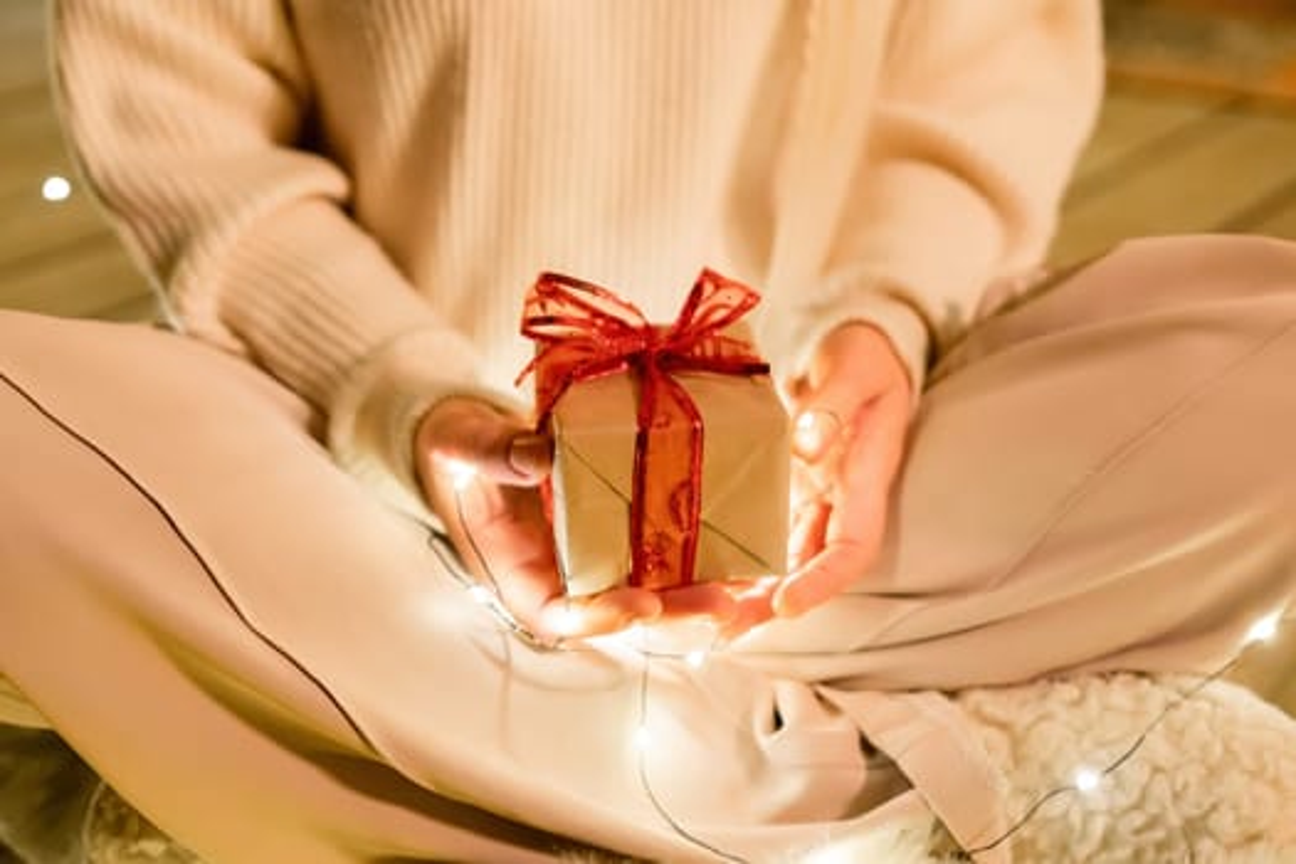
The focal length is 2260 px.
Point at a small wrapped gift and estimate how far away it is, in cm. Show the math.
Position in the image: (657, 438)
Edge pixels: (593, 285), (709, 578)
Span in the image = √((709 − 593)² + (578 − 285)²) = 315 px
True span ≈ 11.2 cm
Depth = focal length × true span / span in the image = 2260 × 11.2 / 315 = 80.4 cm
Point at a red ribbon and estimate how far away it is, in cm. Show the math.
Position in the image: (665, 403)
Edge pixels: (610, 292), (689, 581)
Span in the image = √((689 − 610)² + (581 − 292)²) = 300 px
True span ≈ 10.7 cm
Depth = focal length × true span / span in the image = 2260 × 10.7 / 300 = 80.6 cm
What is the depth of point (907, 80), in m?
1.015
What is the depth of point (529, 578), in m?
0.846
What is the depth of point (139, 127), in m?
0.910
